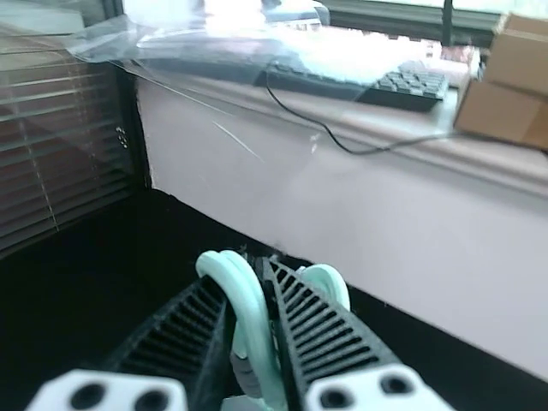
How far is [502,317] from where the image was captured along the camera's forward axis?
1.484 ft

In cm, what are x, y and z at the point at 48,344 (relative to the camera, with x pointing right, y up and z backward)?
(-28.9, -18.6, -50.4)

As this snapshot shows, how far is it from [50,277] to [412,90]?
561 millimetres

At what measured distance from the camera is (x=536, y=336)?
0.440 m

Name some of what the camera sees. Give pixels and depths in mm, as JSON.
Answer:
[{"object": "pale wall", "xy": [384, 213], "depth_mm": 473}]

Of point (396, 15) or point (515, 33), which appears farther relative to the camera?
point (396, 15)

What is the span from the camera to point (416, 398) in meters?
0.071

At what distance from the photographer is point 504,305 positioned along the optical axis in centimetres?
44.4

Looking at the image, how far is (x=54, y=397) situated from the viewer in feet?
0.230

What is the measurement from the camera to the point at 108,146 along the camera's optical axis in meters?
0.629

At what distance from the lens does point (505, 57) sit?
0.322m

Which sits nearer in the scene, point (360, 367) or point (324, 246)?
point (360, 367)

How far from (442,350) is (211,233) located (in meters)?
0.384

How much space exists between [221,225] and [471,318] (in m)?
0.396

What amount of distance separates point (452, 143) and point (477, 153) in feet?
0.078

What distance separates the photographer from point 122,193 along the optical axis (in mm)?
688

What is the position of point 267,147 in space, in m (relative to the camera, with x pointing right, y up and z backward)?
(-0.006, 0.071, -0.521)
